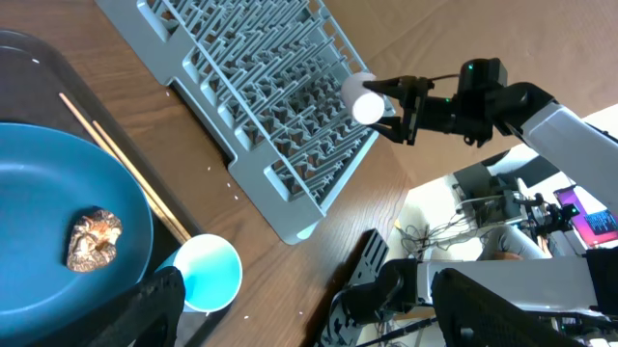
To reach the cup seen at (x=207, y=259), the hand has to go left.
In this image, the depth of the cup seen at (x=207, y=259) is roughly thirty-six centimetres.
